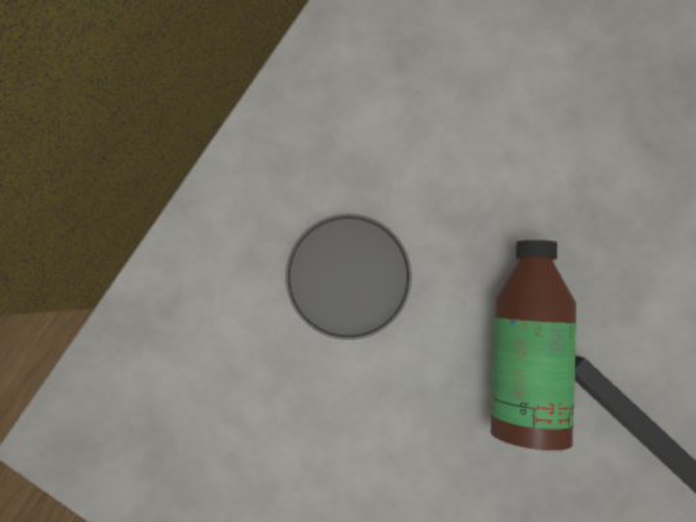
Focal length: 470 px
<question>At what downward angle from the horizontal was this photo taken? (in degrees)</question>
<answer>86</answer>
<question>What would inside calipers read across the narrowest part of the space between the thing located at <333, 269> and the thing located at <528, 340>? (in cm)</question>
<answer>6.7</answer>
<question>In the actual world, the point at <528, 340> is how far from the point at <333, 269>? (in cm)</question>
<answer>16.0</answer>
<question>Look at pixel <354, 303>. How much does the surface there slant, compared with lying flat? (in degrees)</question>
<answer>0</answer>
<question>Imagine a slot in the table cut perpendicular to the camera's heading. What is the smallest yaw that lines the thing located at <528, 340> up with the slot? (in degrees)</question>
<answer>87</answer>
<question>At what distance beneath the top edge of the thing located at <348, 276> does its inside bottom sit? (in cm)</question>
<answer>1.2</answer>
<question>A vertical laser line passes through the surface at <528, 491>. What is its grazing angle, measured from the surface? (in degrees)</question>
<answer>90</answer>
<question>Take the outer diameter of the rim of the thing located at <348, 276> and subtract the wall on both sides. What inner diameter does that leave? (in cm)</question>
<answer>9.8</answer>
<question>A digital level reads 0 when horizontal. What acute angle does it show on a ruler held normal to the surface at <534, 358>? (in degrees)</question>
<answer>71</answer>
